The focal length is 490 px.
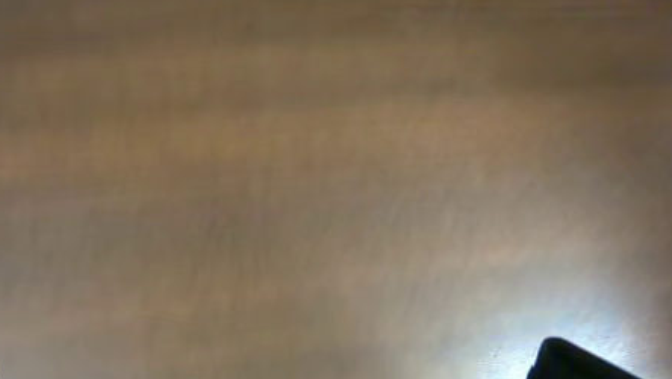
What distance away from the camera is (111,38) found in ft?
0.995

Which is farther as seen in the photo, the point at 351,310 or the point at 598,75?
the point at 598,75

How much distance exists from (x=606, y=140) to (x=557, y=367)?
12.90 inches

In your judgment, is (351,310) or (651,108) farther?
(651,108)

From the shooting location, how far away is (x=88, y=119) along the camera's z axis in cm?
29.4

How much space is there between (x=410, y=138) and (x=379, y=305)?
11.3 centimetres

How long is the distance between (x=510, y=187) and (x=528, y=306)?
0.266ft

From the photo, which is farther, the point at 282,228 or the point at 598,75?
the point at 598,75

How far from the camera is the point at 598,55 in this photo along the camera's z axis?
1.247 ft

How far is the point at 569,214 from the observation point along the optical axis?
1.175ft

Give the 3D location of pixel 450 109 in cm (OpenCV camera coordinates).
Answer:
(7.7, -5.5, 34.9)

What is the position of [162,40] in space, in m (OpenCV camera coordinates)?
(-0.113, -0.097, 0.311)

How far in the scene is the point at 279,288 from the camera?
1.006ft

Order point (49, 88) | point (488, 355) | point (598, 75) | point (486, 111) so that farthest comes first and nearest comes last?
1. point (598, 75)
2. point (486, 111)
3. point (488, 355)
4. point (49, 88)

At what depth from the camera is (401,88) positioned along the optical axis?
1.125 feet

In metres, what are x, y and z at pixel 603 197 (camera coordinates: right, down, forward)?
(0.187, 0.006, 0.366)

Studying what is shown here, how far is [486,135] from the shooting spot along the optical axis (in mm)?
352

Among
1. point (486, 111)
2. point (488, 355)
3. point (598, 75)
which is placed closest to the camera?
point (488, 355)

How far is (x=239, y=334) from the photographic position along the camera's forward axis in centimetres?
29.8

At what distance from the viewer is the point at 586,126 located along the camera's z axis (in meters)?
0.370

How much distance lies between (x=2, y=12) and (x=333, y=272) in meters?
0.268

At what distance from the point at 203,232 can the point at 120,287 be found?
0.060 meters

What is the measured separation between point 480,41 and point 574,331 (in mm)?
209
